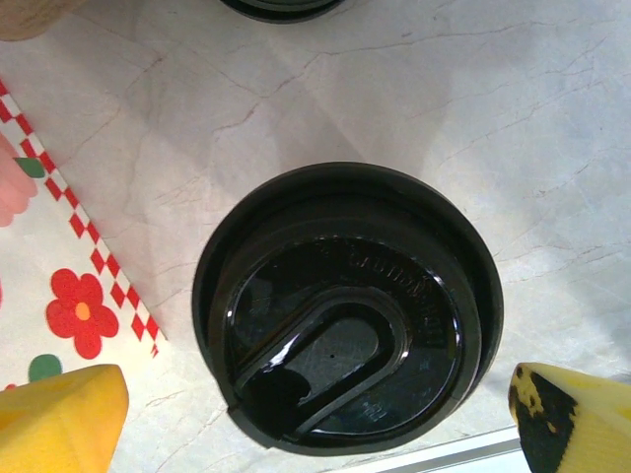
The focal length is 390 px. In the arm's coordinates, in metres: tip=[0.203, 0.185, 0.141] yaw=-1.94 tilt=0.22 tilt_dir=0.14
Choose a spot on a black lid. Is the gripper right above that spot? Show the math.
Black lid: at (347, 293)
Where the gripper would land: (319, 370)
Error right in the picture ≈ 0.007 m
Error up in the picture ≈ 0.022 m
Picture right, in the arm's axes = (cos(yaw), sin(yaw)) = (cos(-1.94), sin(-1.94)) = (-0.361, -0.933)
Picture up, in the arm's axes = (-sin(yaw), cos(yaw)) = (0.933, -0.361)
Move = error right × picture right + error up × picture up = 0.007 × (-0.361, -0.933) + 0.022 × (0.933, -0.361) = (0.018, -0.014) m
New position = tip + move = (0.203, 0.185) + (0.018, -0.014) = (0.221, 0.171) m
Distance to move = √(0.018² + (-0.014)²) = 0.023 m
Lined up (within 0.02 m)? 0.023 ≥ 0.02, so no
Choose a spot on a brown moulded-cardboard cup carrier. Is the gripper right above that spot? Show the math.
Brown moulded-cardboard cup carrier: at (25, 19)
Where the gripper would land: (319, 370)
Error right in the picture ≈ -0.119 m
Error up in the picture ≈ 0.103 m
Picture right, in the arm's axes = (cos(yaw), sin(yaw)) = (cos(-1.94), sin(-1.94)) = (-0.361, -0.933)
Picture up, in the arm's axes = (-sin(yaw), cos(yaw)) = (0.933, -0.361)
Move = error right × picture right + error up × picture up = -0.119 × (-0.361, -0.933) + 0.103 × (0.933, -0.361) = (0.139, 0.074) m
New position = tip + move = (0.203, 0.185) + (0.139, 0.074) = (0.342, 0.259) m
Distance to move = √(0.139² + 0.074²) = 0.157 m
Lined up (within 0.02 m)? 0.157 ≥ 0.02, so no
